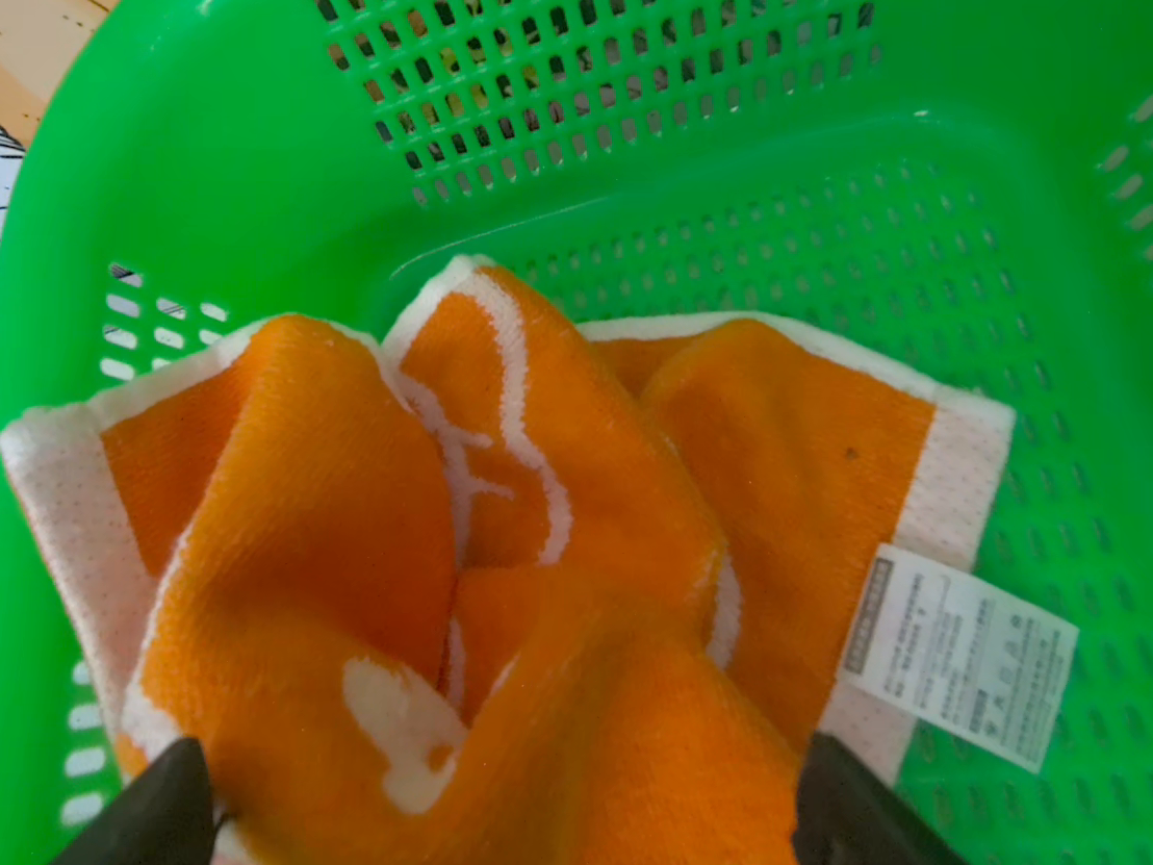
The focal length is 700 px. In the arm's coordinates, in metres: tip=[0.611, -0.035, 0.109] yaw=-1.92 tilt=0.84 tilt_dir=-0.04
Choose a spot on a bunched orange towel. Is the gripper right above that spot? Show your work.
Bunched orange towel: at (347, 538)
Where the gripper would land: (543, 747)
Gap right in the image ≈ -0.035 m
Gap up in the image ≈ 0.033 m
Image right, in the arm's axes = (cos(yaw), sin(yaw)) = (cos(-1.92), sin(-1.92)) = (-0.342, -0.940)
Image up, in the arm's axes = (-sin(yaw), cos(yaw)) = (0.940, -0.342)
Move = gap right × image right + gap up × image up = -0.035 × (-0.342, -0.940) + 0.033 × (0.940, -0.342) = (0.043, 0.022) m
New position = tip + move = (0.611, -0.035) + (0.043, 0.022) = (0.654, -0.013) m
Distance to move = √(0.043² + 0.022²) = 0.048 m
Lined up (within 0.02 m)? 0.048 ≥ 0.02, so no
